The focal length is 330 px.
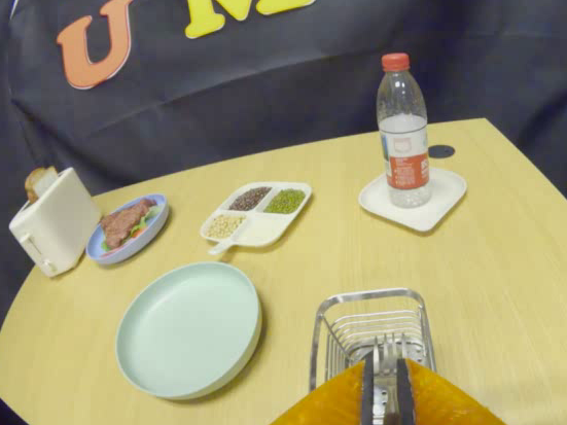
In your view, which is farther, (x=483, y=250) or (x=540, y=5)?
(x=540, y=5)

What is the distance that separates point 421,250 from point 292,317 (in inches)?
6.81

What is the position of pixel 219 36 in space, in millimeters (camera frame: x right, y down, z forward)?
(-214, -516, 749)

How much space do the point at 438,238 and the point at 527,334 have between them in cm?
18.0

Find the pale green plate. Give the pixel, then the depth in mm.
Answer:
(188, 330), 364 mm

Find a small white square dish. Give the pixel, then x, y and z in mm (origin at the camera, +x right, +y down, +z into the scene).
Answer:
(438, 207), at (205, -9, 408)

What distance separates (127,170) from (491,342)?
41.89 inches

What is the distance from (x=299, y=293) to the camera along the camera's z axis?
1.202ft

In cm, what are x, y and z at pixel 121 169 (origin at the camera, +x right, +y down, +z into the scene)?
(-54.6, -15.6, 97.8)

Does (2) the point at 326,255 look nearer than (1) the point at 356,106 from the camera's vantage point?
Yes

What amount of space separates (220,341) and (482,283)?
0.289 meters

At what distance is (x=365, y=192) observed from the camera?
485 millimetres

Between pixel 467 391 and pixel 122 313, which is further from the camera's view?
pixel 122 313

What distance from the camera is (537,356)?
0.192 m

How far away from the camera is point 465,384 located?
0.674ft

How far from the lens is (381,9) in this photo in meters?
0.639

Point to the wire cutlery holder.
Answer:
[335, 317]

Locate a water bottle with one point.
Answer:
[403,135]

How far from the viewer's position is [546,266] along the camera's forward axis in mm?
265

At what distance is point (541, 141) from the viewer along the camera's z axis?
2.287 ft

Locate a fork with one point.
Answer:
[387, 349]

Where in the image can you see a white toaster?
(54, 220)

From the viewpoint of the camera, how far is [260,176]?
666 mm
